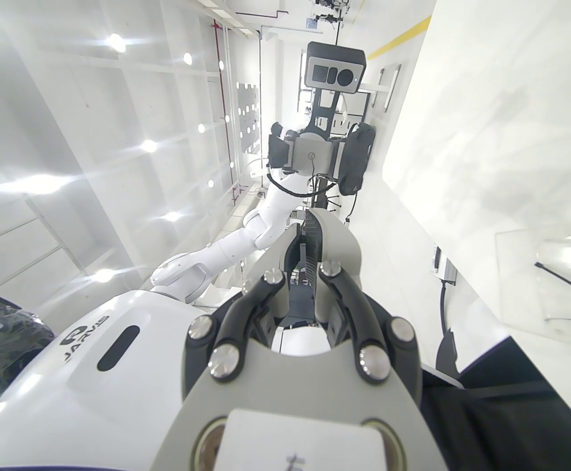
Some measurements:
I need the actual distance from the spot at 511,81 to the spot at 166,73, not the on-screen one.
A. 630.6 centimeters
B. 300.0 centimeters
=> A
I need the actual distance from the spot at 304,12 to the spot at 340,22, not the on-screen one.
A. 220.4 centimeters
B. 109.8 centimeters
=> B
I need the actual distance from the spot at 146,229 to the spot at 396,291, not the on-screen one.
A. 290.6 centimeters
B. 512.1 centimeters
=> B
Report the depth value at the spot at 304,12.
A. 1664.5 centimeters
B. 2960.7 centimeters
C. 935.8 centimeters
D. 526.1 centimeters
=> D
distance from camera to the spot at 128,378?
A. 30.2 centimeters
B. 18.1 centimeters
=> A
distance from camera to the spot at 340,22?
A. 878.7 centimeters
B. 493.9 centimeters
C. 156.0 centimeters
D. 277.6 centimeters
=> B
